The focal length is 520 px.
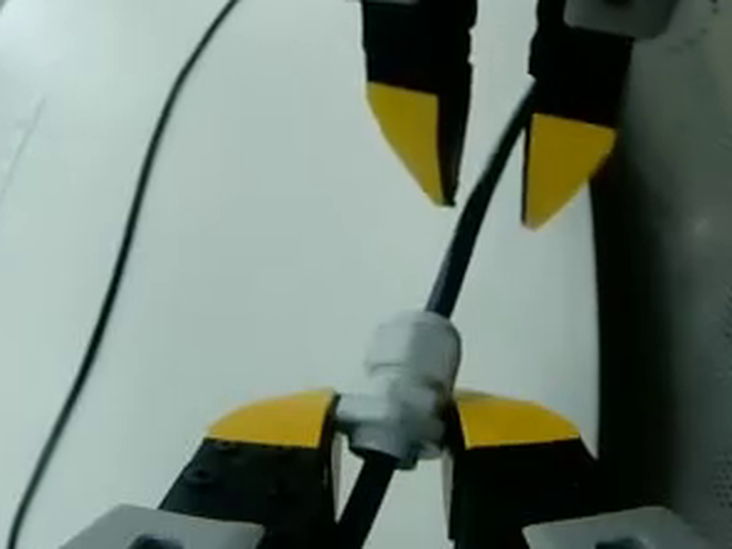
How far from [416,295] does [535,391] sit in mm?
71

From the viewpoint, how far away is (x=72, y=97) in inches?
19.01

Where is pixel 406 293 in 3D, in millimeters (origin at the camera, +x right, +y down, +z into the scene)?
(19, 9, 242)

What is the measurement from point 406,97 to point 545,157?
3.8 centimetres

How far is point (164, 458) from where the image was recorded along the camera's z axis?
0.272 metres

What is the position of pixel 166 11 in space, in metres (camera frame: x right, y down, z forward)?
(-0.208, -0.257, 0.455)

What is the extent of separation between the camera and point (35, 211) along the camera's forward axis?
43.1cm

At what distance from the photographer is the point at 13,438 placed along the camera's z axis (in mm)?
341

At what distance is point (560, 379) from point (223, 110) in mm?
282

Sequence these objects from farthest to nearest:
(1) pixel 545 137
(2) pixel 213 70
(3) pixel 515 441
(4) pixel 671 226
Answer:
(2) pixel 213 70 → (4) pixel 671 226 → (1) pixel 545 137 → (3) pixel 515 441

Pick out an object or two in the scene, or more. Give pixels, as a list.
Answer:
- small white cable gland (401, 391)

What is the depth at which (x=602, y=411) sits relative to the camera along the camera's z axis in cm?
19.2

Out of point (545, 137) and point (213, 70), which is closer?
point (545, 137)

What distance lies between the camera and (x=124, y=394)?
30.0 cm

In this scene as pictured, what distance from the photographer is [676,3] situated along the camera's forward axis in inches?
3.05

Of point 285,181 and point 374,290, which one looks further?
point 285,181

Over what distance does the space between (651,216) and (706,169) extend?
0.035m

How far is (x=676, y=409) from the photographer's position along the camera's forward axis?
176mm
